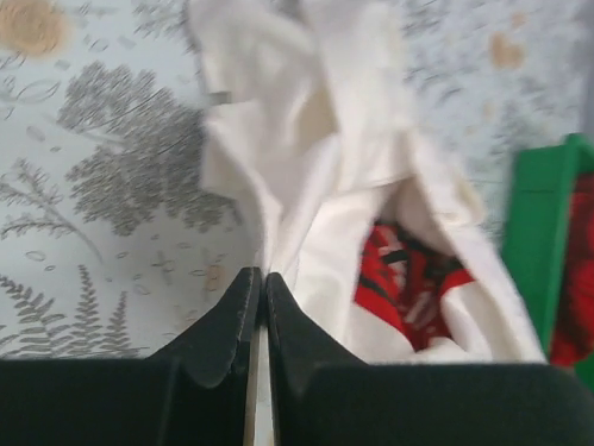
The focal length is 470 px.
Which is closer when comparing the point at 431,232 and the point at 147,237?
the point at 147,237

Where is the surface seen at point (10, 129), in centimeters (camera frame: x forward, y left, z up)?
(20.9, 13.4, 4.4)

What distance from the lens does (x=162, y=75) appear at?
25.8 cm

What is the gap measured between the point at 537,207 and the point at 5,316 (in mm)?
498

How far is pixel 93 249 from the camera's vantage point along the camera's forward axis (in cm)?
23.8

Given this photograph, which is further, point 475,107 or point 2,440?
point 475,107

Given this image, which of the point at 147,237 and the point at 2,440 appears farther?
the point at 147,237

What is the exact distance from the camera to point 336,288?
247 mm

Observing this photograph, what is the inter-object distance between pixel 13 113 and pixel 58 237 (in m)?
0.06

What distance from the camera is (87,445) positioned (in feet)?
0.10

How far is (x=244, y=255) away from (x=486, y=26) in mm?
363

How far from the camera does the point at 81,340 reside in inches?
9.31

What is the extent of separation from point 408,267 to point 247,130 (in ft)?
0.46

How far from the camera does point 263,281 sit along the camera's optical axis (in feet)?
0.44

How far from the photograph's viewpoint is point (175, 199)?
268 millimetres

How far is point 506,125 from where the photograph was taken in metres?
0.53

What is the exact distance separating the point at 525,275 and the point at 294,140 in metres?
0.37

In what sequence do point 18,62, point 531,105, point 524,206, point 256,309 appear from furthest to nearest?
point 531,105 → point 524,206 → point 18,62 → point 256,309

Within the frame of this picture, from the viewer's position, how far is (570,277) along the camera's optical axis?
21.30 inches

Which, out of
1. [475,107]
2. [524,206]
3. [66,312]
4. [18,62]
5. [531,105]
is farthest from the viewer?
[531,105]

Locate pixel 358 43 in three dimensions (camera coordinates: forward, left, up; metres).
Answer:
(0.266, -0.035, 0.101)

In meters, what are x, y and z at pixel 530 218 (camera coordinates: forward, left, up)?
(0.516, -0.249, 0.005)

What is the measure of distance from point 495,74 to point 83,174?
43.8 centimetres
